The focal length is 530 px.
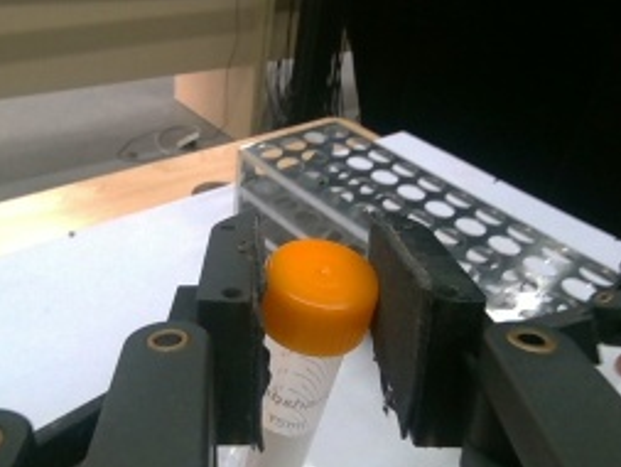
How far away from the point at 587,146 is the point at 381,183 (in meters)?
0.85

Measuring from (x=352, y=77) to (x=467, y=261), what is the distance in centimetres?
140.9

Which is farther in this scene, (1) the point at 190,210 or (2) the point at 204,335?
(1) the point at 190,210

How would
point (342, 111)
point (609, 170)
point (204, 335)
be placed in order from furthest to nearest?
point (342, 111)
point (609, 170)
point (204, 335)

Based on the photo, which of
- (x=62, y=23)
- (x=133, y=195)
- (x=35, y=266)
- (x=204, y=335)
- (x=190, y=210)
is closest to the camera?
(x=204, y=335)

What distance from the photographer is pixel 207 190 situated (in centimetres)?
50.7

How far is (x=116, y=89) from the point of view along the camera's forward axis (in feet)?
7.75

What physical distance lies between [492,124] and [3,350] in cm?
114.3

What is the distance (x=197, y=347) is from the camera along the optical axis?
0.227 ft

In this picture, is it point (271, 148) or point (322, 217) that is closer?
point (322, 217)

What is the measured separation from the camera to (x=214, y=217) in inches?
17.09

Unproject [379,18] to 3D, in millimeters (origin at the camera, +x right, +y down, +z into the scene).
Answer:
(177, -566, 1444)

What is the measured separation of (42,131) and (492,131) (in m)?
1.63

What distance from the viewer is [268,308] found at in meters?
0.10

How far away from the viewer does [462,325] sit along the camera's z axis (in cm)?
7.9

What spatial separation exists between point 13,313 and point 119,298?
0.213 ft

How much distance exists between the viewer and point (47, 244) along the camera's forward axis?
1.232 ft

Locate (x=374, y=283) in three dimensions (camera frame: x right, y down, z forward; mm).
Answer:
(12, 10, 104)

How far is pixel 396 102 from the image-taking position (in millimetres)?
1465

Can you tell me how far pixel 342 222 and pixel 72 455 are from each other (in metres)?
0.27

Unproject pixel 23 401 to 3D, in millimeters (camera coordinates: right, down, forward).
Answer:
(-153, 90, 267)

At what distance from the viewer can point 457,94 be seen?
128.8 centimetres

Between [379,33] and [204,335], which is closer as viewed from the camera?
[204,335]
